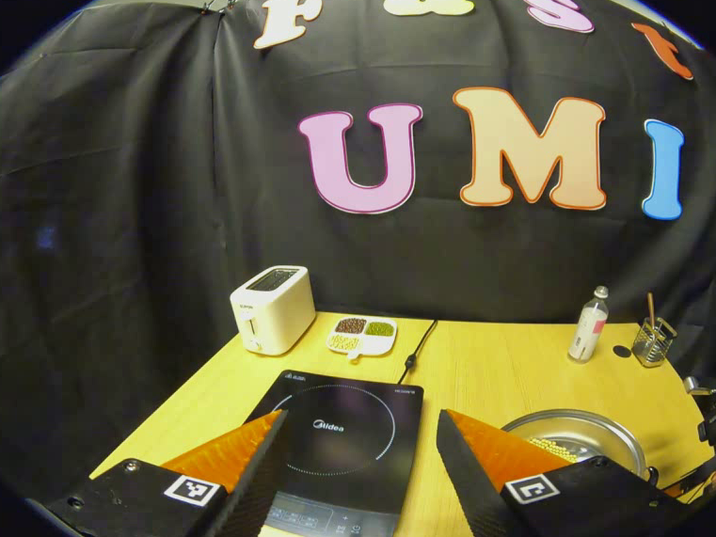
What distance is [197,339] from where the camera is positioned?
2.518ft

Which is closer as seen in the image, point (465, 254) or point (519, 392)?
point (519, 392)

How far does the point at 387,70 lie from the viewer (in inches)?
20.59

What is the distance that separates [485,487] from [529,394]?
49.1 cm

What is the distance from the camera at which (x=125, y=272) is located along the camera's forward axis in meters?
0.550

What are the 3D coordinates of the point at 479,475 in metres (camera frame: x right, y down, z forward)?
(0.042, 0.081, 0.074)

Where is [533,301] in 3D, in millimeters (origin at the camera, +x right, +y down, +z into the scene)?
(430, 86, 646)

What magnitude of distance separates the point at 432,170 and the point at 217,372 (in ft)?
2.197

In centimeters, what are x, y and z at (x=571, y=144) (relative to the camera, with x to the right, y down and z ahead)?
(45.3, -31.6, 47.2)

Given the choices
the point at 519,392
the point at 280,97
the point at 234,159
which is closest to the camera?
the point at 519,392

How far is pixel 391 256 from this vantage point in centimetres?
70.0

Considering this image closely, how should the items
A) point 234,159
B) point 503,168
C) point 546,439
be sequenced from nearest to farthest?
point 546,439 → point 503,168 → point 234,159

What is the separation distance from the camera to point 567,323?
2.114ft

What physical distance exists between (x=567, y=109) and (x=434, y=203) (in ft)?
1.356

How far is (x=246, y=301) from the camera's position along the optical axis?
1.866 ft

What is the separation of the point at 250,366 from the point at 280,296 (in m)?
0.187

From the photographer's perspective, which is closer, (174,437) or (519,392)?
(174,437)

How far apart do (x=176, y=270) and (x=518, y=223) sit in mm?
855

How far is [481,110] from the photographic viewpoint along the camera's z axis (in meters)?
0.498

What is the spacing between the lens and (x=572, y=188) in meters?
0.513

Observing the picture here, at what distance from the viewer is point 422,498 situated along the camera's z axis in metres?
0.272

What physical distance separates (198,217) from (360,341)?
1.907ft

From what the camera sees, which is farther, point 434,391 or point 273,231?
point 273,231
